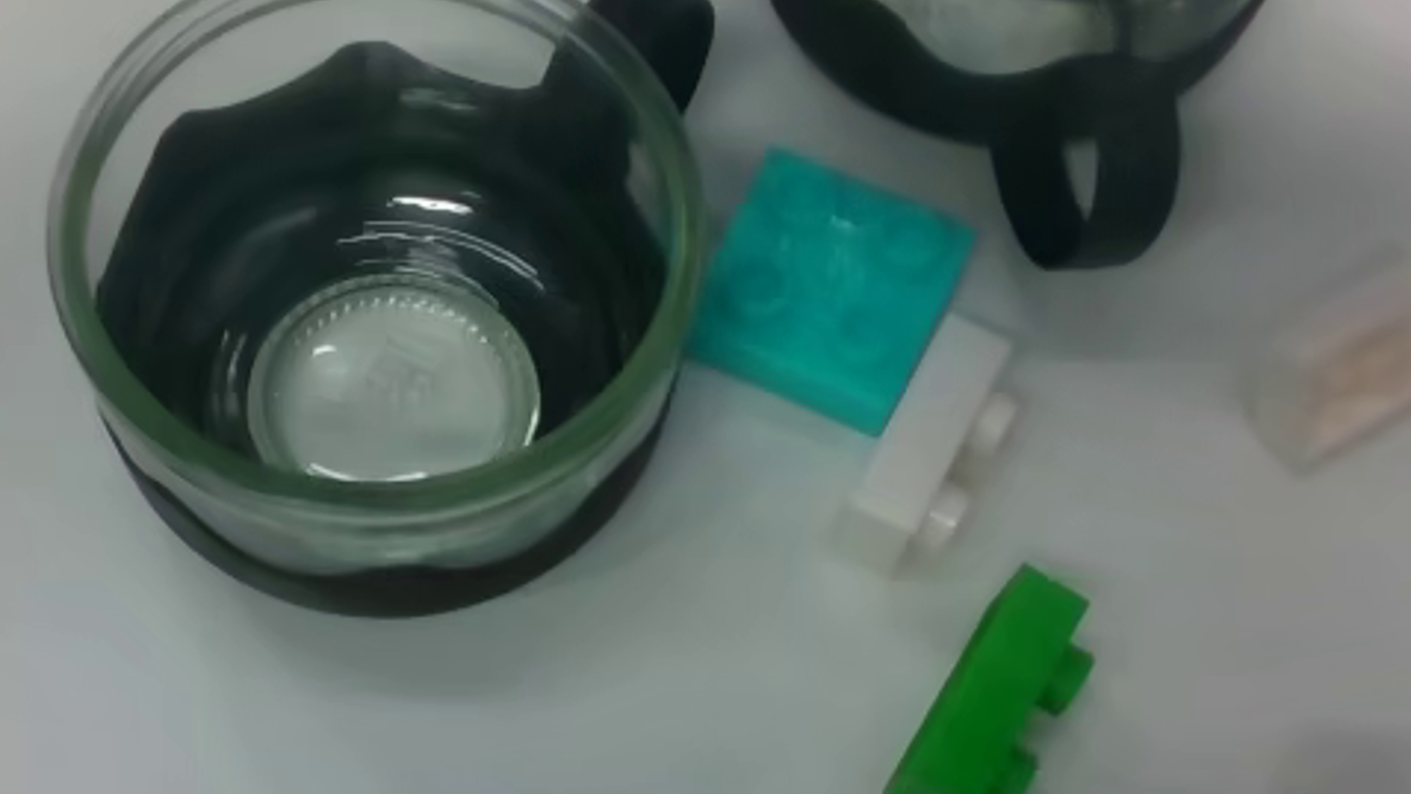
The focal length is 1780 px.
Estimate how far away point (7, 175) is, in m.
0.263
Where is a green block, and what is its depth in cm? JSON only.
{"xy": [969, 768], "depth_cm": 21.7}
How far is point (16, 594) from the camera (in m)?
0.239
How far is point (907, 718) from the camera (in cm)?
23.3
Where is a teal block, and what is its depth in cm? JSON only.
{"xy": [830, 281], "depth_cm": 24.7}
